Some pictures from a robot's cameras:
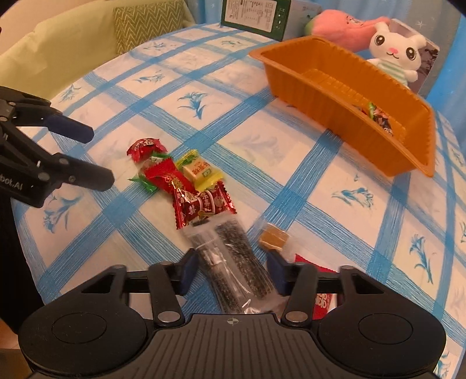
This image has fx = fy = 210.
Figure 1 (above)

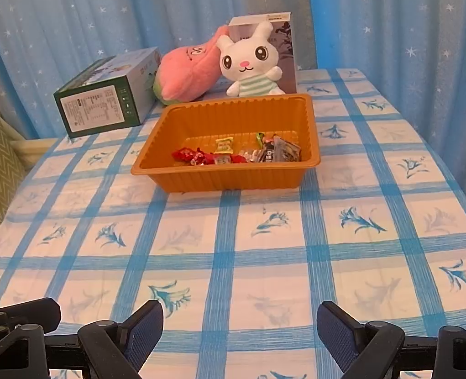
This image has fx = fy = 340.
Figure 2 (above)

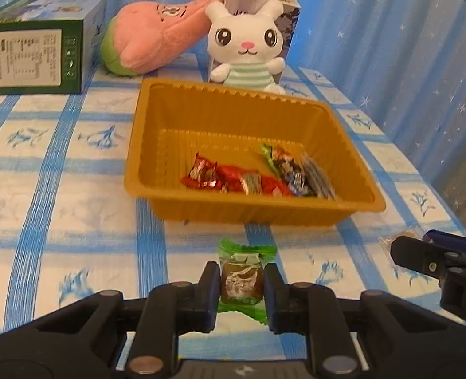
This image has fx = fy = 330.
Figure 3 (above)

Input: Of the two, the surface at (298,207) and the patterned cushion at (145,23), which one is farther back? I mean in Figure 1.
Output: The patterned cushion at (145,23) sits farther back.
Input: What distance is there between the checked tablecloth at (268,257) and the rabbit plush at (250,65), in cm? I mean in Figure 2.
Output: Approximately 41.5 cm.
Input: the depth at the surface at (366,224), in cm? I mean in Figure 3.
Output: The camera is 40.6 cm from the surface at (366,224).
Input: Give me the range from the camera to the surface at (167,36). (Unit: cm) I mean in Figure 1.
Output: The surface at (167,36) sits about 41.5 cm away.
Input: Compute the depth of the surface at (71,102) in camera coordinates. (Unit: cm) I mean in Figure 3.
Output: Maybe 46.5 cm.
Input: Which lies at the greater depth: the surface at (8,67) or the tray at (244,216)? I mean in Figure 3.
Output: Looks like the surface at (8,67).
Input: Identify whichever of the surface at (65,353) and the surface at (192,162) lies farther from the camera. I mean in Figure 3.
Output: The surface at (192,162) is further away.
